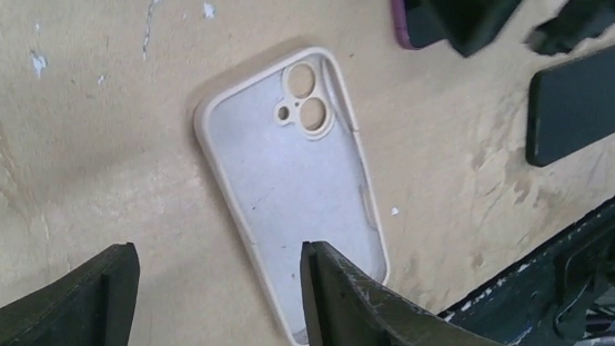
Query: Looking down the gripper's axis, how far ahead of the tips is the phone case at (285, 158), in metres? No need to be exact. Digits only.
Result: 0.08
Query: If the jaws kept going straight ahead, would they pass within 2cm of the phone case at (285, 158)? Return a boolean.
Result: false
